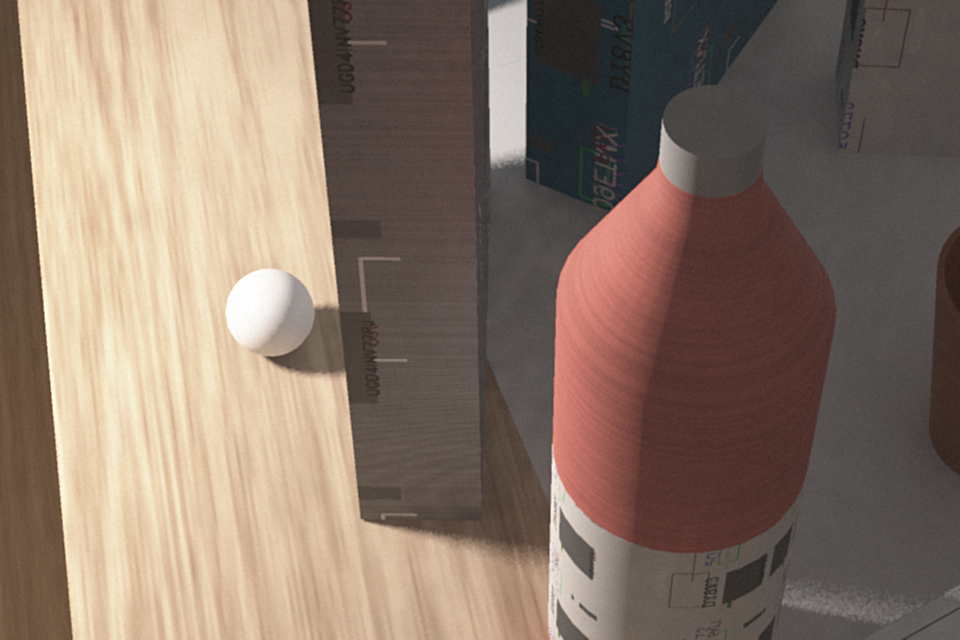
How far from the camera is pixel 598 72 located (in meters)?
0.909

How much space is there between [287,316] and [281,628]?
145 millimetres

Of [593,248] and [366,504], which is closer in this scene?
[593,248]

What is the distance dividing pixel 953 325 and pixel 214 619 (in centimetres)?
32.5

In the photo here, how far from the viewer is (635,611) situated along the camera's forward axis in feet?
2.282

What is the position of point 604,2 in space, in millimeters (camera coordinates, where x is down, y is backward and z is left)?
(-139, -876, -55)

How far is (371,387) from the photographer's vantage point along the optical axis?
789 mm

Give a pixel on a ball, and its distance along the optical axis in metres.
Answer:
(270, 312), 0.890 metres

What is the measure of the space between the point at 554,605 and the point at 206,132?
37.4cm

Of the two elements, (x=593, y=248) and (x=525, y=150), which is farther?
(x=525, y=150)

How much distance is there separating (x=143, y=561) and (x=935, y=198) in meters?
0.420

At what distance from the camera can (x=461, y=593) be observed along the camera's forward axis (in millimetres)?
836

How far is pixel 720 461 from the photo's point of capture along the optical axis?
624 millimetres

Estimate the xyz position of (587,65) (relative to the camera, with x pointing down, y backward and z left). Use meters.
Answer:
(-0.116, -0.910, -0.049)

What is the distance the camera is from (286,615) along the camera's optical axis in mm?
830

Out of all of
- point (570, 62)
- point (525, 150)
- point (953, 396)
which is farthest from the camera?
point (525, 150)

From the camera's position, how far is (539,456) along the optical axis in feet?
2.888

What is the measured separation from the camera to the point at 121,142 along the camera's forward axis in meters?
1.010
